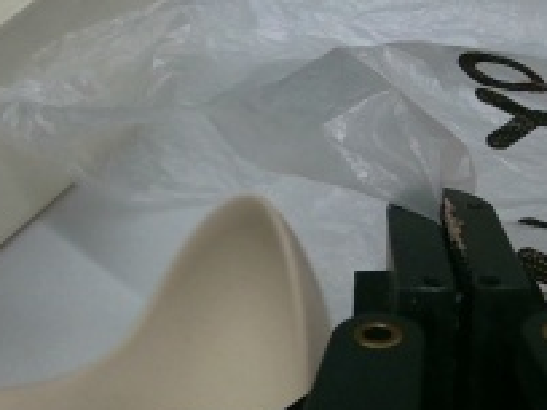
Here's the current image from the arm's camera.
Query: Find out if the point at (422, 140) is farther than 20 cm from the camera
Return a boolean.
Result: false
Query: From this vantage point, how far off is the point at (162, 73)? No need to be exact.
Result: around 26 cm
Query: Checking: how far is the point at (387, 360) from my camera right now? No need to be exact.
Result: around 7 cm
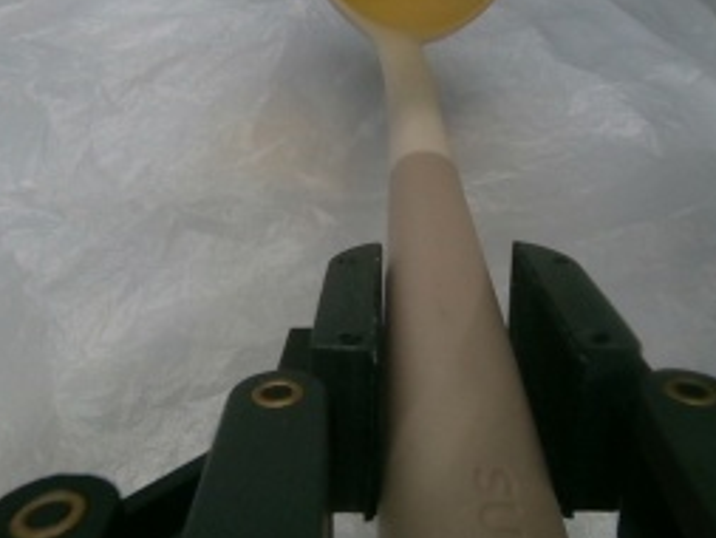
Query: Find out if the point at (176, 267) is farther than 30 cm from the camera
Return a boolean.
Result: false
Query: From this vantage point, how far off is the point at (83, 151)? No need to be exact.
Result: around 22 cm
Query: Checking: how far is the point at (315, 137) from my camera right now? No need to be exact.
Result: around 24 cm
